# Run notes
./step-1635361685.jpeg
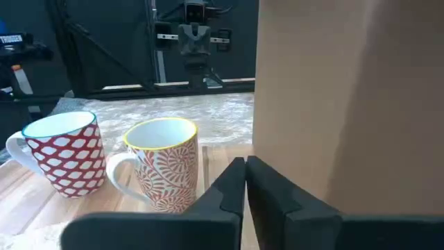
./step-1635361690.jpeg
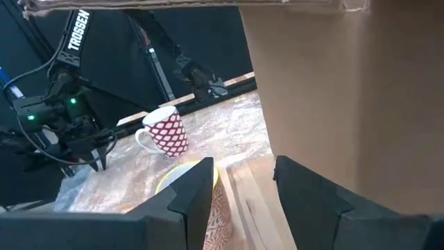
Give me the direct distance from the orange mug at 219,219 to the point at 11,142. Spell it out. Seventy-six centimetres.
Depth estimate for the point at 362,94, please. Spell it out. Eleven centimetres.
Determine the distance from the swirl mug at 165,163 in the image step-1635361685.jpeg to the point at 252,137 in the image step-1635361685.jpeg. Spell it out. Twenty-three centimetres.
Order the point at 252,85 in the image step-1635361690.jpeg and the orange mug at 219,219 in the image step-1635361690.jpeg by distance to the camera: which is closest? The orange mug at 219,219 in the image step-1635361690.jpeg.
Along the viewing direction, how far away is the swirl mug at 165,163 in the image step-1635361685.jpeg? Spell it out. Twenty-five centimetres.
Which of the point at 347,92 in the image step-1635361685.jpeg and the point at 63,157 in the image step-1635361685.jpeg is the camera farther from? The point at 63,157 in the image step-1635361685.jpeg.
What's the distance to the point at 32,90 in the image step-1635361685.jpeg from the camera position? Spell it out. Seventy-three centimetres.
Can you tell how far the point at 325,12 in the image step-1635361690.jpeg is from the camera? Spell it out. Eleven centimetres.
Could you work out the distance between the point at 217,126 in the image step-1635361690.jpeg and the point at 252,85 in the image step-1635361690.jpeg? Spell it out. Twenty-four centimetres.
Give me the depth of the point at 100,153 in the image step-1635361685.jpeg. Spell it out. Thirty-three centimetres.
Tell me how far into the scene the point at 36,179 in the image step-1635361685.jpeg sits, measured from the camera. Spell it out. Thirty-seven centimetres.
